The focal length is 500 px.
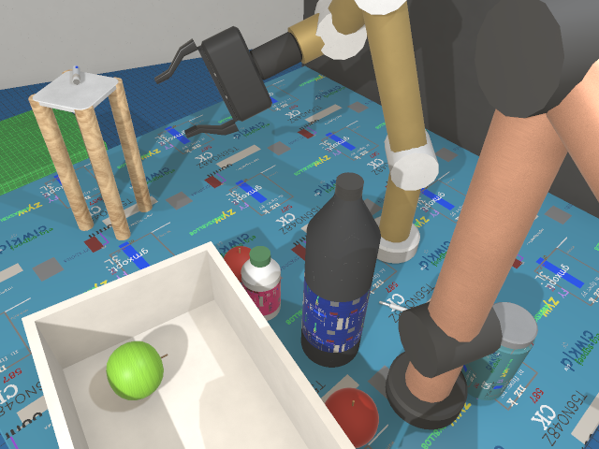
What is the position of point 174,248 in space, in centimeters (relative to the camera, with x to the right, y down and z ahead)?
(-22.0, 4.2, 88.6)

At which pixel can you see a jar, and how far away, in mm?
(505, 359), 618 mm

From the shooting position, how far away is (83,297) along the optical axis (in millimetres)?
656

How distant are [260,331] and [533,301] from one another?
0.470 metres

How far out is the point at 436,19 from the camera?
1023mm

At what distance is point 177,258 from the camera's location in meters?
0.709

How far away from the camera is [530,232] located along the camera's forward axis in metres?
0.938

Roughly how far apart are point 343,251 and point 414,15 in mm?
709

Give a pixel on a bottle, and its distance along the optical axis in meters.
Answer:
(263, 282), 0.720 meters

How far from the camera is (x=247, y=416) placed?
2.193ft

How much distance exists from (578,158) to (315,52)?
17.86 inches

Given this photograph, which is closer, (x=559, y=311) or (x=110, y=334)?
(x=110, y=334)

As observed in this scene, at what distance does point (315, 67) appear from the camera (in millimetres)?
1355

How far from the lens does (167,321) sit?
772 mm

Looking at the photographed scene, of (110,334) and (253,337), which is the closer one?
(253,337)

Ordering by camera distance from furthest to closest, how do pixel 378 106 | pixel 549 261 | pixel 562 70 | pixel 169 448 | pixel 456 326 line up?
pixel 378 106 > pixel 549 261 > pixel 169 448 > pixel 456 326 > pixel 562 70

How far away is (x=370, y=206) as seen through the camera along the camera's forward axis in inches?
38.52

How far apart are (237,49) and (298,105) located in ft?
1.856

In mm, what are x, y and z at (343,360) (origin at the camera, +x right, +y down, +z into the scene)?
(62, 194, 719)
